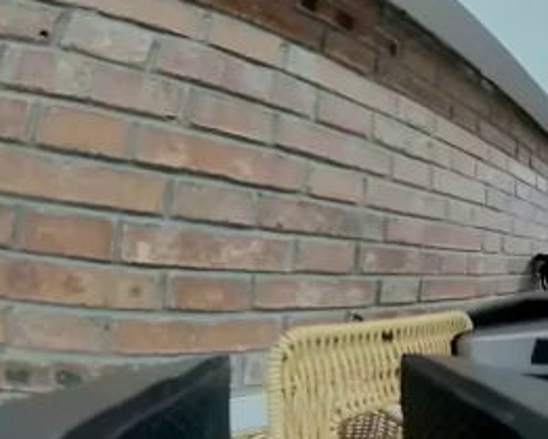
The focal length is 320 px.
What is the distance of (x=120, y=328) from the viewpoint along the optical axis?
14.32 inches

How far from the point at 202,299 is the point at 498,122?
2.787ft

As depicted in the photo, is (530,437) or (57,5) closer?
(530,437)

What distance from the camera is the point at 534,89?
0.588 meters

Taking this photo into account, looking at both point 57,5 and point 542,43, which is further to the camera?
point 542,43

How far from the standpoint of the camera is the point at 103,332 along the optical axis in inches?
13.99

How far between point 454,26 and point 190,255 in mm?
603

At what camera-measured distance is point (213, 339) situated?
1.359 feet

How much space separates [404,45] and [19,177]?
0.656 m

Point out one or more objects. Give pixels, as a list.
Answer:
- raised lid (343, 414)

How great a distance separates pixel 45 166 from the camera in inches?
12.58

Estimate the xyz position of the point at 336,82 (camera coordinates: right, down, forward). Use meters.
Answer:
(0.099, -0.222, 0.478)

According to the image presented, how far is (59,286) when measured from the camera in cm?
33.3

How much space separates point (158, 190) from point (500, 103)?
886mm

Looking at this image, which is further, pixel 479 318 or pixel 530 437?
pixel 479 318

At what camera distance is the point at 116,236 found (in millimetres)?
359

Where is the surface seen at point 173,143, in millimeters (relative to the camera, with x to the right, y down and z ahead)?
(-125, -92, 379)

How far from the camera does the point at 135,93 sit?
35.6 cm
